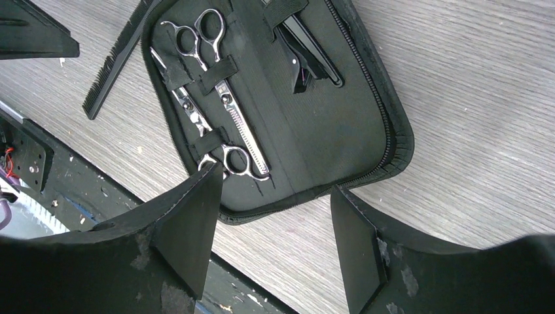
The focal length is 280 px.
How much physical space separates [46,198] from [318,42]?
0.422 metres

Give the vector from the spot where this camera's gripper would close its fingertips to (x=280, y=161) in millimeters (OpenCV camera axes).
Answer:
(4, -14, 87)

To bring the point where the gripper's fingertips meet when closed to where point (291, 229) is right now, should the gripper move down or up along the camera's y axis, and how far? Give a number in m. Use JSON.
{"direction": "down", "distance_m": 0.046}

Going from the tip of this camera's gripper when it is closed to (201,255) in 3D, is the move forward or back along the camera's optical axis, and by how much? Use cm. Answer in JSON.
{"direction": "back", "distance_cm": 3.4}

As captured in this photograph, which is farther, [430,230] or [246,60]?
[246,60]

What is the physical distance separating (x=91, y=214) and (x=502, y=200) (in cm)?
42.4

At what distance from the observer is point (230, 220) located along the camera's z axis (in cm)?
26.2

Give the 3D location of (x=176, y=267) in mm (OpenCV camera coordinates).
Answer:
(-32, 34, 88)

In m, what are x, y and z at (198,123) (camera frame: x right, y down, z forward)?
(-0.074, -0.031, 0.259)

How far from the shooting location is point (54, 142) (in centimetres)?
36.3

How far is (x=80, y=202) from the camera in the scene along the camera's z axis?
36.2 centimetres

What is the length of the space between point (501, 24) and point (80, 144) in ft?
1.386

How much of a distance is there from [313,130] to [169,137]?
158mm

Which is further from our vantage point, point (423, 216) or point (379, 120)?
point (423, 216)

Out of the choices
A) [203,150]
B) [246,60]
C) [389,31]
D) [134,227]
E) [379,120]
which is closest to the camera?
[134,227]

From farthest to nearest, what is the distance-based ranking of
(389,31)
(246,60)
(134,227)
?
1. (246,60)
2. (389,31)
3. (134,227)

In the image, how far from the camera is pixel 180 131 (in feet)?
0.877

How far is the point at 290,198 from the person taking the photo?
238 millimetres

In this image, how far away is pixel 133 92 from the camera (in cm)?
29.7

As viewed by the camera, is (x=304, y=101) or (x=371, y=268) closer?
(x=371, y=268)

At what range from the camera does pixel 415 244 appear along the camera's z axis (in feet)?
0.221

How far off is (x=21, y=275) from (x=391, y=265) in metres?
0.071

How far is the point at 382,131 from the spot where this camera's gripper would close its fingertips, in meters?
0.077

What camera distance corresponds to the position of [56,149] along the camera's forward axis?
0.364 metres

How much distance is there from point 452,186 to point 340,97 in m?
0.100

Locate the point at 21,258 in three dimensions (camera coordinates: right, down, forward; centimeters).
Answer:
(-3.6, 1.4, 4.0)

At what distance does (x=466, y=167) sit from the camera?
0.190 metres
